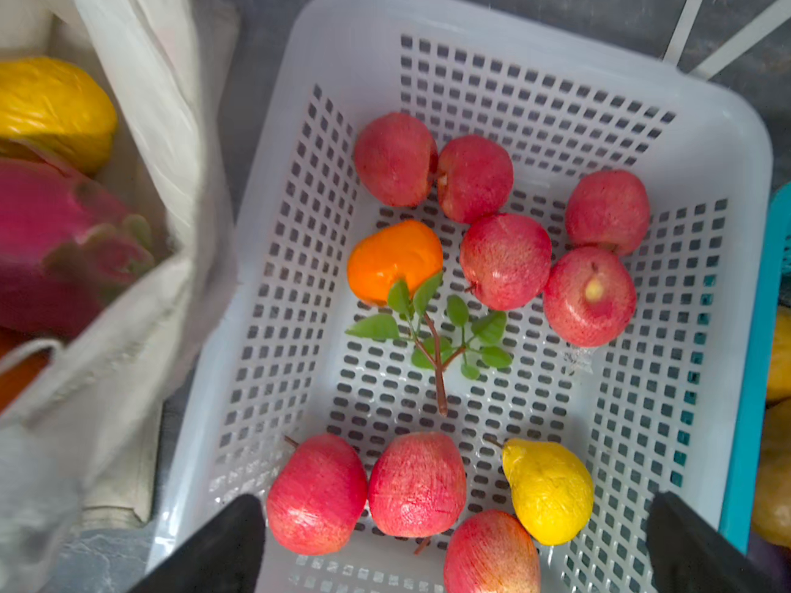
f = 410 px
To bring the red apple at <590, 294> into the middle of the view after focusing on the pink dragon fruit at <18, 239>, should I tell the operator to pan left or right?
right
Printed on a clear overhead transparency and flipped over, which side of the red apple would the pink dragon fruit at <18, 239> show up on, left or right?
right
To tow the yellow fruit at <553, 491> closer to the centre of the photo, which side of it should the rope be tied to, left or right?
left
